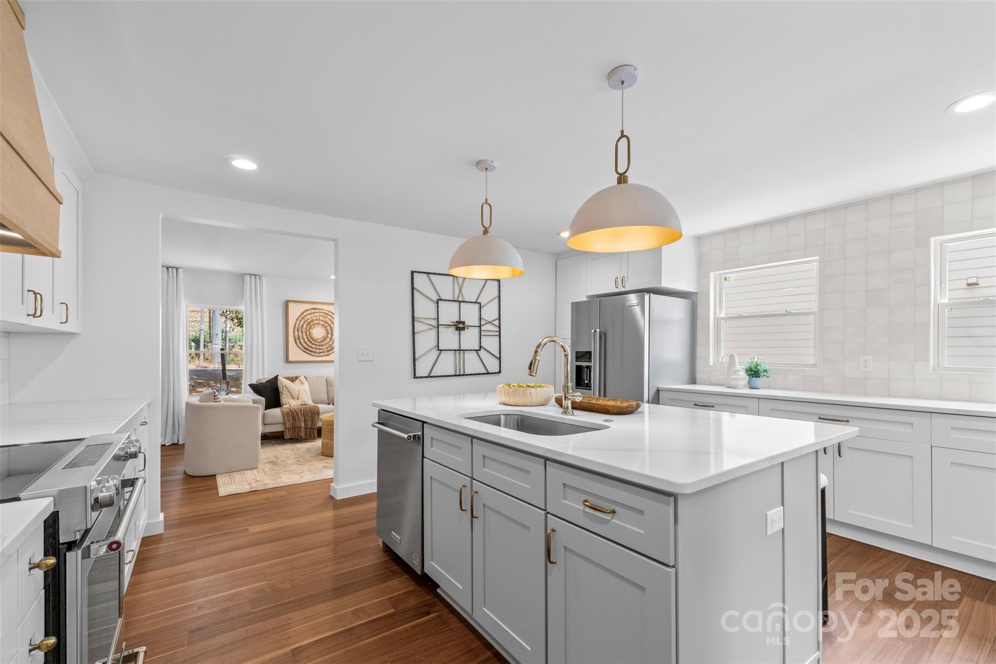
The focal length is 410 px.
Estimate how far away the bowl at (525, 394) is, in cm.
259.1
